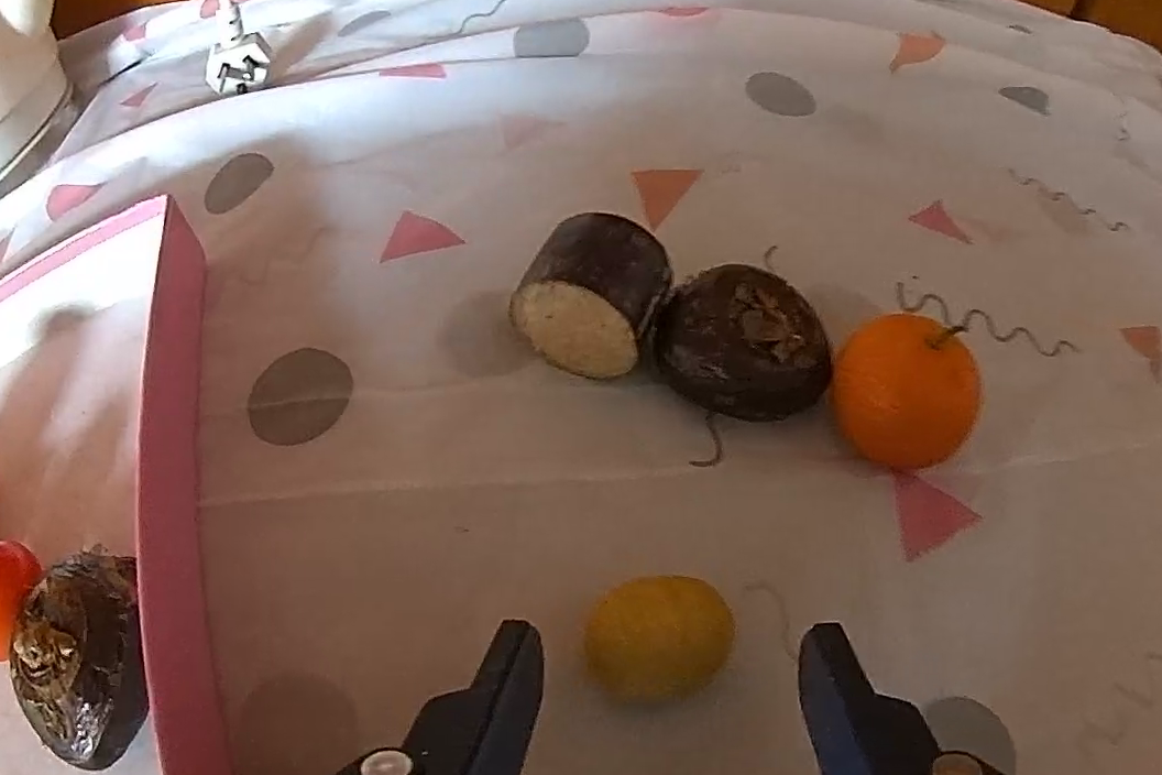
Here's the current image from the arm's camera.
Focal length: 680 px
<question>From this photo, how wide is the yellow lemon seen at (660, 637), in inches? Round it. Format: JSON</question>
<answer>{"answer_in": 1}</answer>
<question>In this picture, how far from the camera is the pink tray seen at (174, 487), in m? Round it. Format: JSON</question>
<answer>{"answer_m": 0.13}</answer>
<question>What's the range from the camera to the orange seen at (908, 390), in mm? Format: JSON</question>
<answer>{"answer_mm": 148}</answer>
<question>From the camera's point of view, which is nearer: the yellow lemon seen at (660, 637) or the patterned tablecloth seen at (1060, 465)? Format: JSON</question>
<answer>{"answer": "yellow lemon"}</answer>
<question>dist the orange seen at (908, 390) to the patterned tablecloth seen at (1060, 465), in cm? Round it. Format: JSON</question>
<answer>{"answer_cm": 7}</answer>
